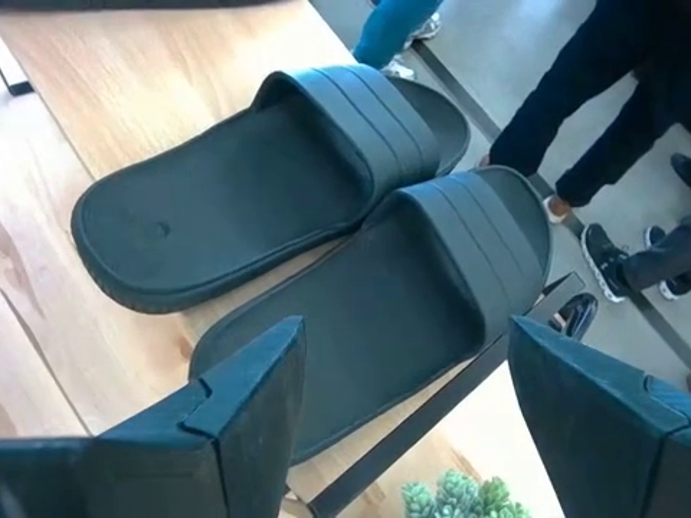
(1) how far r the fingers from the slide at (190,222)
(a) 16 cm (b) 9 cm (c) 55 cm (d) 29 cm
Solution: (a)
